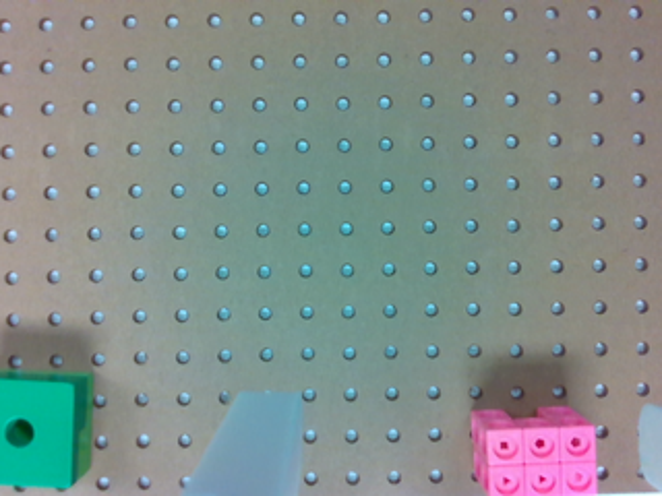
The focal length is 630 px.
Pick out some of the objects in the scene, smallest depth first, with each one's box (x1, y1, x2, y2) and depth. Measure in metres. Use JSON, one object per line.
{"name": "pink plastic block", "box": [515, 417, 559, 465], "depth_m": 0.349}
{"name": "pink plastic block", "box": [478, 420, 523, 467], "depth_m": 0.349}
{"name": "green cube", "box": [0, 370, 93, 490], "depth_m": 0.361}
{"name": "pink plastic block", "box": [472, 409, 511, 446], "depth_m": 0.375}

